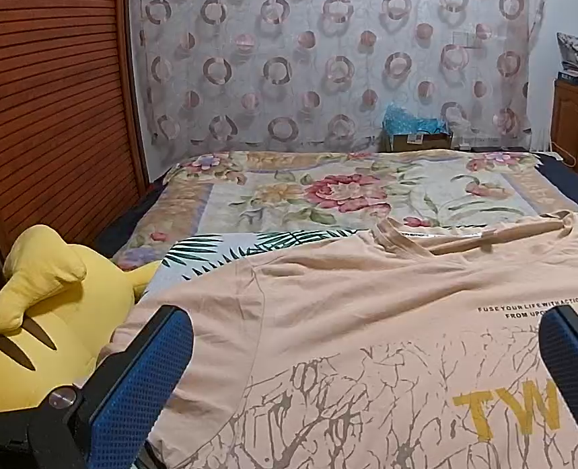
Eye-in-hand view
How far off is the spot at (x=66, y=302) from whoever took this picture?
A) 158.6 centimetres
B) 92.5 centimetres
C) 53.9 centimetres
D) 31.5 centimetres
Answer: C) 53.9 centimetres
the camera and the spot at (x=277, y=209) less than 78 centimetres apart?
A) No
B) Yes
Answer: A) No
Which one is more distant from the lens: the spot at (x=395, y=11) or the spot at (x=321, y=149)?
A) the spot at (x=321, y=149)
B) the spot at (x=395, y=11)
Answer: A) the spot at (x=321, y=149)
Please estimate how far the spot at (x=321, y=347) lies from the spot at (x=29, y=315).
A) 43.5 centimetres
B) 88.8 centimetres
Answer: A) 43.5 centimetres
